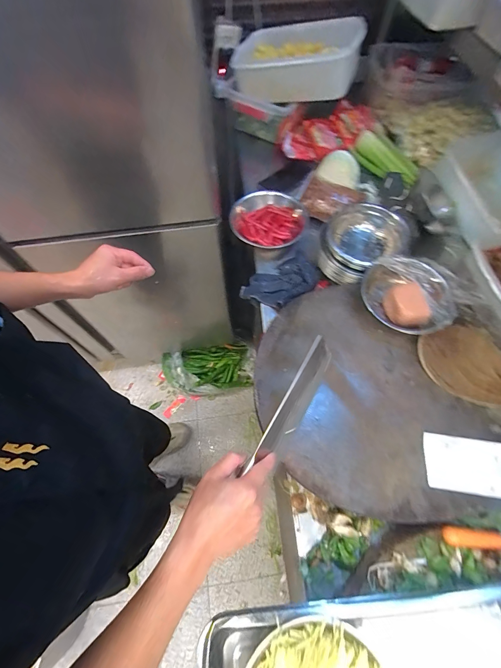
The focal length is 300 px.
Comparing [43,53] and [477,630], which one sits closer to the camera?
[477,630]

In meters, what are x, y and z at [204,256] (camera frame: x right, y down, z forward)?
(-0.191, -0.317, 1.247)

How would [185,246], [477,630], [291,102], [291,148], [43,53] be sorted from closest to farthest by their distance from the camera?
[477,630]
[43,53]
[291,102]
[291,148]
[185,246]

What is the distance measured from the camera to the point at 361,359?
56.3cm

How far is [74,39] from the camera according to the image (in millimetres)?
518

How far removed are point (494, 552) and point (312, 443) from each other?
29.4cm

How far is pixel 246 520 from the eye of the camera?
0.33m

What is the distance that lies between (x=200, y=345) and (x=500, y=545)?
3.741 ft

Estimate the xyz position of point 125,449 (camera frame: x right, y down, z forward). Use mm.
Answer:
(-178, 164, 430)

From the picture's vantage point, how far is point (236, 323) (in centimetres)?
157.5

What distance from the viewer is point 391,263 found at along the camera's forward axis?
0.61 meters

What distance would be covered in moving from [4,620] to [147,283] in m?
1.21

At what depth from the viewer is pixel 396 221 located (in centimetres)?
66.6

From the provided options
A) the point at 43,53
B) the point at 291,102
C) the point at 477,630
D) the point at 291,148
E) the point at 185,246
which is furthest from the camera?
the point at 185,246

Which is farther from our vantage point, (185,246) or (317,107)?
(185,246)

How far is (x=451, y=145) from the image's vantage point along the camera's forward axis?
86.1 centimetres

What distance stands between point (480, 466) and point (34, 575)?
1.908 feet

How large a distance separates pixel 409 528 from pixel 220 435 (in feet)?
3.22

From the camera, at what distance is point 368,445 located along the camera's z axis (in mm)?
496

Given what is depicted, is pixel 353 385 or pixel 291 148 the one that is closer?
pixel 353 385

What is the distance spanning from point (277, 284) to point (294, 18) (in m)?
0.84

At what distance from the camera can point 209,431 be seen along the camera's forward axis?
137.9cm

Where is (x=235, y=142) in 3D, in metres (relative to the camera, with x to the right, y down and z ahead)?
(-0.048, -0.611, 0.968)
